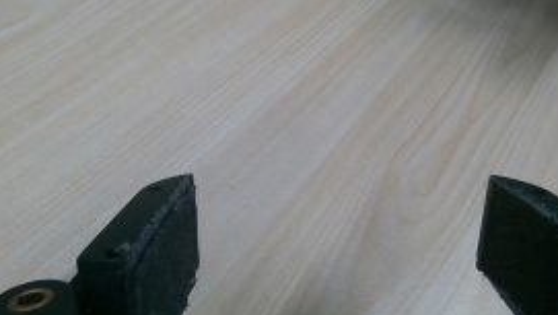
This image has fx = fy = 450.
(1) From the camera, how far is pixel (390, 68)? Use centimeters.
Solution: 20.6 cm
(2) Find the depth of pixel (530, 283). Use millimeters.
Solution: 78 mm
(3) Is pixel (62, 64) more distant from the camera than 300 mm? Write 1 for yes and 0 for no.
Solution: 0
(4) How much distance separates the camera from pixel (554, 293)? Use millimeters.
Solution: 72 mm
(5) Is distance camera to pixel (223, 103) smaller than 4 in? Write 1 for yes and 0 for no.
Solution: 0
